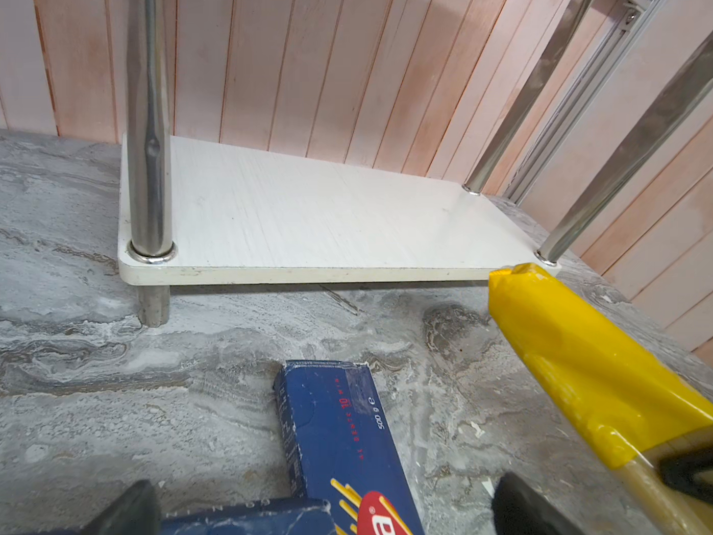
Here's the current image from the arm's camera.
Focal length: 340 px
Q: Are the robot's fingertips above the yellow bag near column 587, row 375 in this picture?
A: no
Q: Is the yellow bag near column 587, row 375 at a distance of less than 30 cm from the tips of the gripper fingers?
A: yes
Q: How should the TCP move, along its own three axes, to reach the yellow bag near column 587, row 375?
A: right by 18.4 cm, down by 6.3 cm, forward by 12.7 cm
